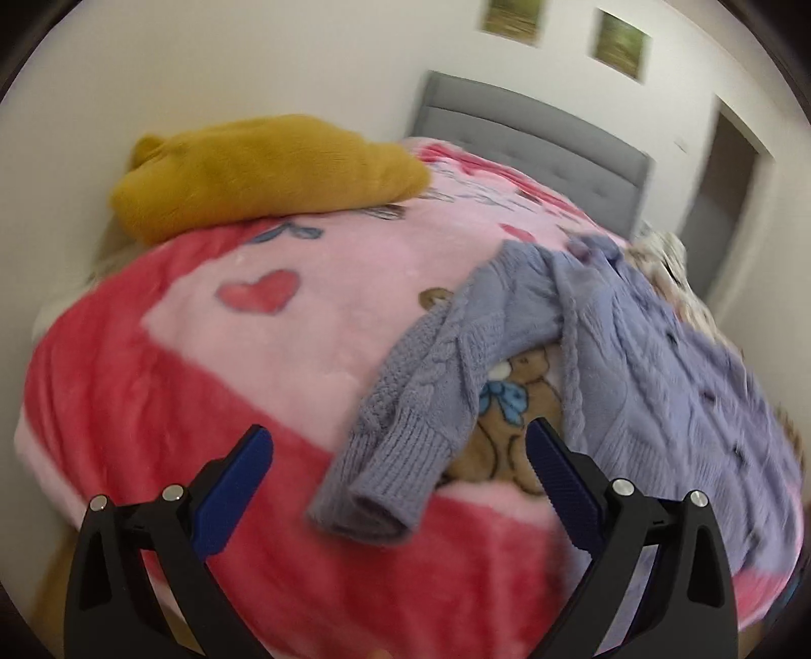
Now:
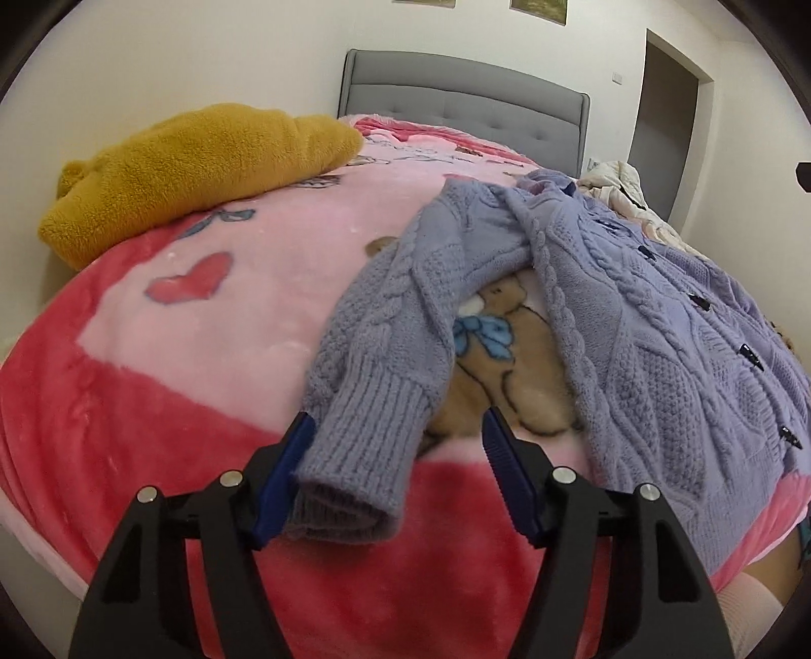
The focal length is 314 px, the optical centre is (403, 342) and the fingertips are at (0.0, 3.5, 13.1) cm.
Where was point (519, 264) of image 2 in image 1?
[549, 339]
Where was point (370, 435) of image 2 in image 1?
[408, 471]
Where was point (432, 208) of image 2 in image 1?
[485, 274]
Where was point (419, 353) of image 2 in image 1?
[450, 413]
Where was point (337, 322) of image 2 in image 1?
[391, 371]
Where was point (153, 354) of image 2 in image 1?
[221, 355]
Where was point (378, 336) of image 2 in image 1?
[424, 395]
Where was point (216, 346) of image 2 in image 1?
[281, 363]
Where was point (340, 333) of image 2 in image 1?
[393, 381]
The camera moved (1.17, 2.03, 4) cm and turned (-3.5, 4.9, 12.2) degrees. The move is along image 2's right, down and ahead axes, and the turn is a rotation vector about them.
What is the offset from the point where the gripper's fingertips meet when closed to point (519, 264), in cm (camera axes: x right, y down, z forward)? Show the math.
In image 1: (549, 339)
Lens distortion: too large to triangulate
Depth: about 26.0 cm
Right of the camera: about 10.3 cm
Down from the camera: about -7.0 cm
From the fingertips = (right, down, depth) - fingertips = (10.3, -7.0, 26.0) - (0.0, 3.5, 13.1) = (10.3, -10.5, 12.9) cm
If I closed now, would that point be between the fingertips? no
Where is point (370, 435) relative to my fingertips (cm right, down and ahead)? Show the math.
In image 1: (408, 471)
Lens distortion: too large to triangulate
Depth: about 10.2 cm
Right of the camera = (x - centre x) * depth / focal length = (370 - 403) * 10.2 / 314 = -1.1 cm
Down from the camera = (y - centre y) * depth / focal length = (435 - 342) * 10.2 / 314 = 3.0 cm
From the fingertips = (right, down, depth) - fingertips = (-1.1, 3.0, 10.2) - (0.0, 3.5, 13.1) = (-1.1, -0.5, -2.9) cm
If I closed now, would that point be between the fingertips? maybe
